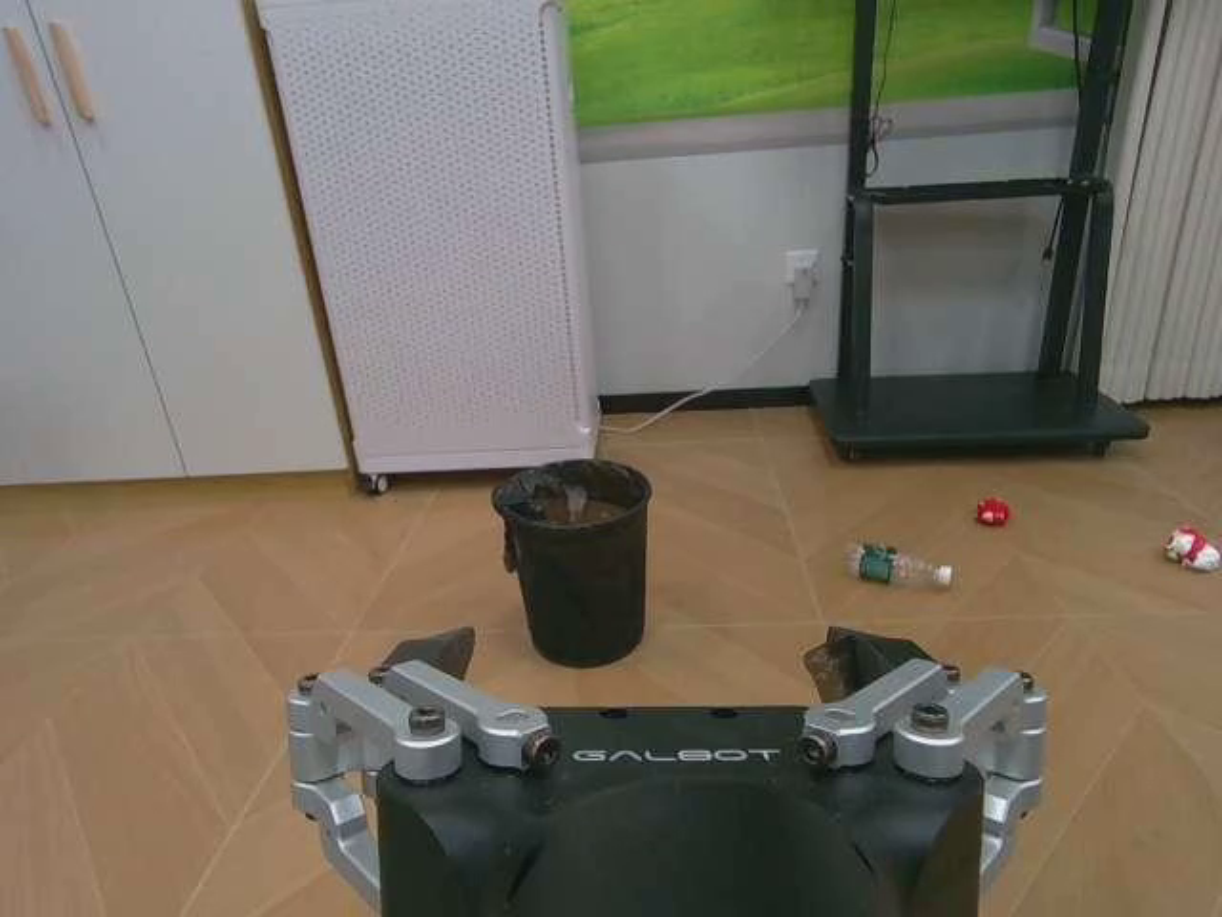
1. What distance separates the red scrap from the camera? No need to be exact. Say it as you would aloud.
one hundred forty-eight centimetres
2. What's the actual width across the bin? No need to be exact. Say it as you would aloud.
twenty-one centimetres
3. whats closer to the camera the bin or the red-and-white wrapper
the bin
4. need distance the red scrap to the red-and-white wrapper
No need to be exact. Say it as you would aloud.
thirty-two centimetres
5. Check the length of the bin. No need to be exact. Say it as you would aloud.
thirty-three centimetres
